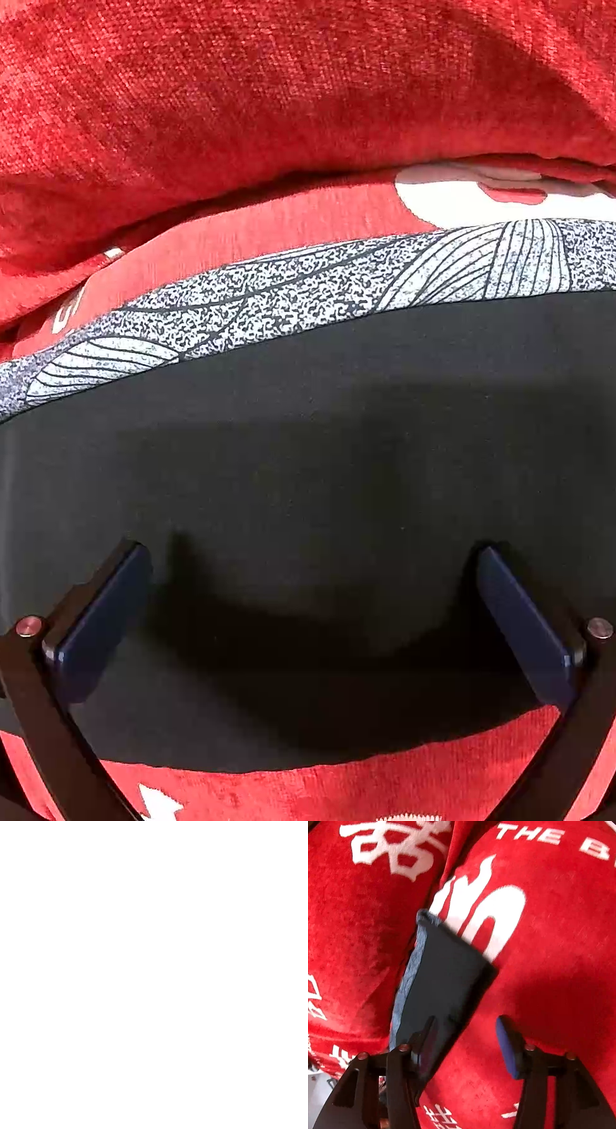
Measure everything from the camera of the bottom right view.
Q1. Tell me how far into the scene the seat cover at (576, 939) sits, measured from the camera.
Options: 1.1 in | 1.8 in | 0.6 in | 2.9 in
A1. 2.9 in

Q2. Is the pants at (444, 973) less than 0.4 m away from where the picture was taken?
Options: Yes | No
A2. Yes

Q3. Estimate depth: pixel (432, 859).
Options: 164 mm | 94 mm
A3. 164 mm

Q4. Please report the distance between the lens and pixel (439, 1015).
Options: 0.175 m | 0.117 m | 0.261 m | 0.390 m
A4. 0.175 m

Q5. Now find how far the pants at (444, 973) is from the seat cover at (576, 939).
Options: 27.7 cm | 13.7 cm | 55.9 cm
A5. 13.7 cm

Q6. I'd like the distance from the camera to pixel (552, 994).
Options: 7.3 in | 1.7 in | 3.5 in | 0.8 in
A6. 3.5 in

